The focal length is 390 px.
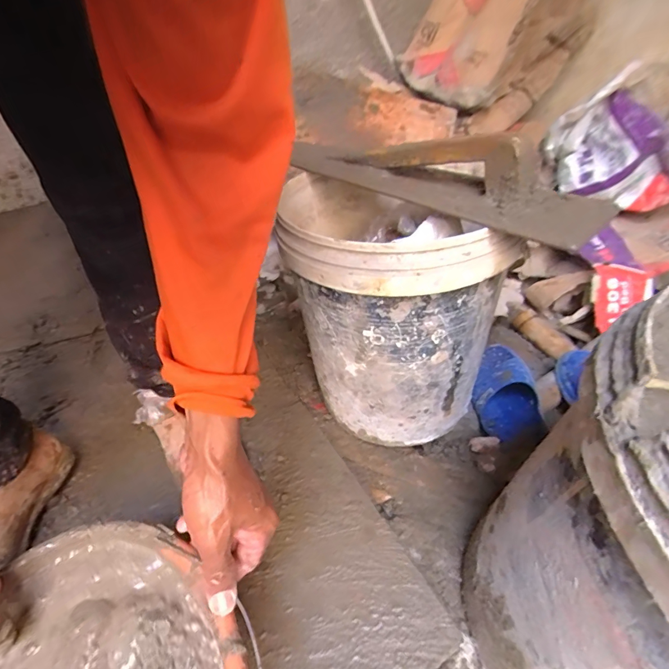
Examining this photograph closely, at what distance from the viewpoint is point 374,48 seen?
1.190 metres

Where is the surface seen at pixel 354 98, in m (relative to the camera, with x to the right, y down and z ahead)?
(0.052, -0.616, 1.017)

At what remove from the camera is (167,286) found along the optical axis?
0.273 meters

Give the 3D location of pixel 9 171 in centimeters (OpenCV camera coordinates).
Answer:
(-86.7, -43.4, 103.9)

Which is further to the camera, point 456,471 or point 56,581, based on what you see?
point 456,471

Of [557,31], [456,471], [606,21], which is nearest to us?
[456,471]

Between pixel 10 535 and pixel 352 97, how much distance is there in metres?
1.110

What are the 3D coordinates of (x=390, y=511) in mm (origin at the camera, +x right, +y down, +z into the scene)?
(80, 251, 552)

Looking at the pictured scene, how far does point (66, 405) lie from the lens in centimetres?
66.5

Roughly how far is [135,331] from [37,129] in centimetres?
23.5

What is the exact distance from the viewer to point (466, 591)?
1.418ft

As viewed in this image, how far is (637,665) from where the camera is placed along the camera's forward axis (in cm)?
21.2

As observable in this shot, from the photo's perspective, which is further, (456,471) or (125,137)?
(456,471)

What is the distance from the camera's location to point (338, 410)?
2.056ft

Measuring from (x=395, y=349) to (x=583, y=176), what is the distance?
775 millimetres

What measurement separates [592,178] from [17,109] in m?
1.033

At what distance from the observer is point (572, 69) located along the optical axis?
3.797ft

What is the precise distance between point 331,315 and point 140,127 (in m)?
0.285

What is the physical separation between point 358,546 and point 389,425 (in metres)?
0.174

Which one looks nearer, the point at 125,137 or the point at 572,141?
the point at 125,137

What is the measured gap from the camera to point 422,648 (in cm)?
39.7

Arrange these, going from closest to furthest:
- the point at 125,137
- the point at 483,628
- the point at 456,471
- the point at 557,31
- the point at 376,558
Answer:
1. the point at 125,137
2. the point at 483,628
3. the point at 376,558
4. the point at 456,471
5. the point at 557,31

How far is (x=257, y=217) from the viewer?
26.0cm
